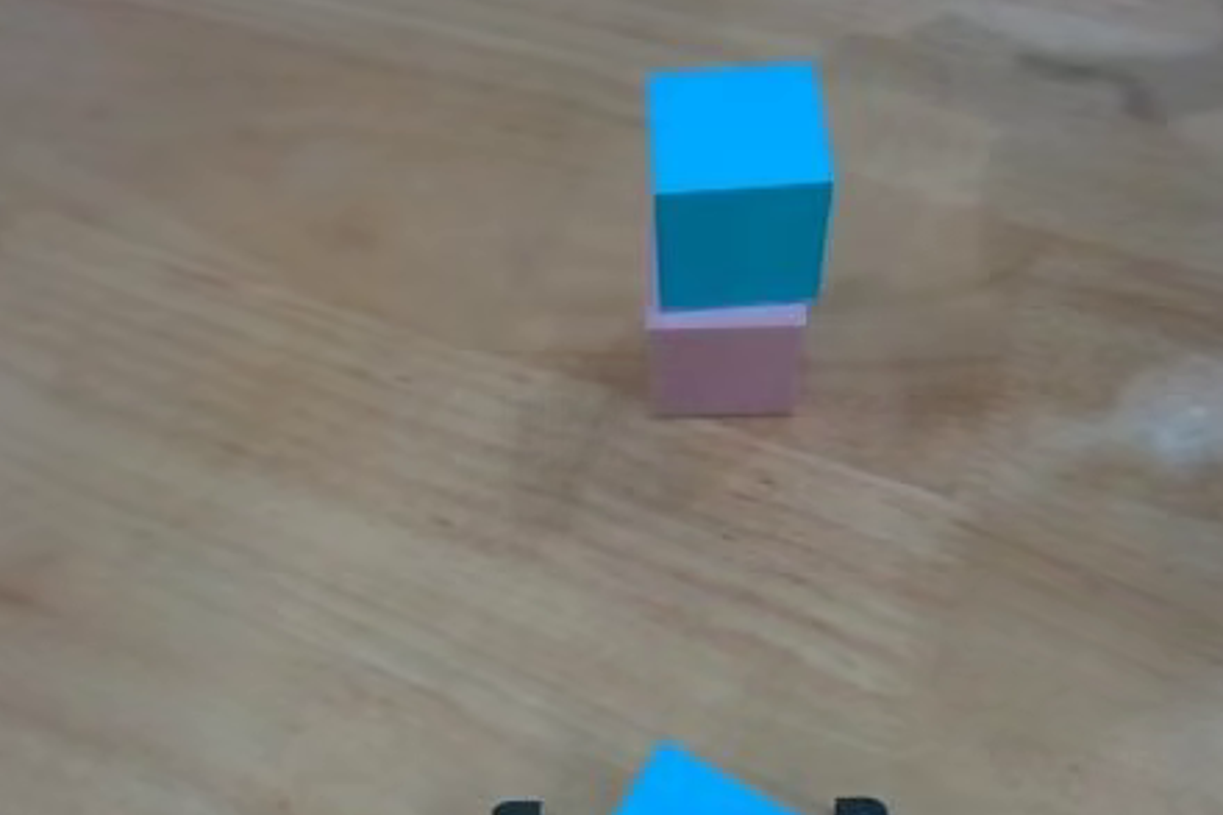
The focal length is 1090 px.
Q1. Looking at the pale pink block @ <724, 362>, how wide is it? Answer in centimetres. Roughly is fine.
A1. My estimate is 3 cm.

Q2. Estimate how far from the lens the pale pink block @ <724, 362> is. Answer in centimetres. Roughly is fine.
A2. The depth is 21 cm.

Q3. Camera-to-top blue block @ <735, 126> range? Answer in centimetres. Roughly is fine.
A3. 19 cm from the camera.

